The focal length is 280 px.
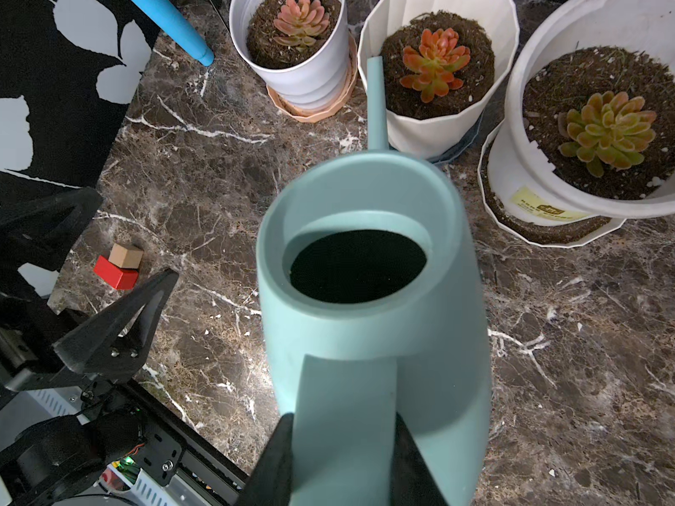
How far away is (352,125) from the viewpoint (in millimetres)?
403

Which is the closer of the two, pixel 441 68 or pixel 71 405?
pixel 441 68

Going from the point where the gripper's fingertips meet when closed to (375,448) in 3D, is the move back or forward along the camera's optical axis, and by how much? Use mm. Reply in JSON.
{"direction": "back", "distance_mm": 25}

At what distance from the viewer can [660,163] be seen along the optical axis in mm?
241

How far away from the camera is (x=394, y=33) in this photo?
308 mm

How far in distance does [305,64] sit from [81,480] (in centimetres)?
52.1

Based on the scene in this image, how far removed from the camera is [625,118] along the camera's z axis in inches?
8.95

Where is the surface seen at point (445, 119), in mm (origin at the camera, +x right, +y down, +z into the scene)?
(94, -108, 249)

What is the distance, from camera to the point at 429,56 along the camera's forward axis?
0.898ft

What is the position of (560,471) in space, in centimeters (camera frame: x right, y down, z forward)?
(25.2, 23.0, 31.4)

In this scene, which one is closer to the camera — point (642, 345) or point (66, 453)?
point (642, 345)

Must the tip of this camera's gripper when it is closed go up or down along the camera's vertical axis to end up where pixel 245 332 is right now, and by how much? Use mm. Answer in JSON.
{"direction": "down", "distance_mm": 58}

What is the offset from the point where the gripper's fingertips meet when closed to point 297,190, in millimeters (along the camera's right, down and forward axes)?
(-15, -74, 7)

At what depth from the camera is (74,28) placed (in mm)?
445

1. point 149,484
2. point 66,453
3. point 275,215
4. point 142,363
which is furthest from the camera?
point 149,484

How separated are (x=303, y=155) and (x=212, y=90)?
195mm

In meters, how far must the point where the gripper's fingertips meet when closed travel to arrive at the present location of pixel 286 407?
0.02

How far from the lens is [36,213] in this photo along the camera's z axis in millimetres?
203

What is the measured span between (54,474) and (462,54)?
60.7cm

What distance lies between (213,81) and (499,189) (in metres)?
0.45

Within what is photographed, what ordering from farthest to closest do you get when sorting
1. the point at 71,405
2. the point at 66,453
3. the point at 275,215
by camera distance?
the point at 71,405
the point at 66,453
the point at 275,215

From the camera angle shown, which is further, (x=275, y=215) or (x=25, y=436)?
(x=25, y=436)

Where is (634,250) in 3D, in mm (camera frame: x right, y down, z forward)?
(331, -2, 316)

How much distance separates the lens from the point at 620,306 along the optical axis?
31.5cm

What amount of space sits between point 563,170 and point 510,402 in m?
0.25

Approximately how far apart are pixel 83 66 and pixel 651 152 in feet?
2.45

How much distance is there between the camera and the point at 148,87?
496 millimetres
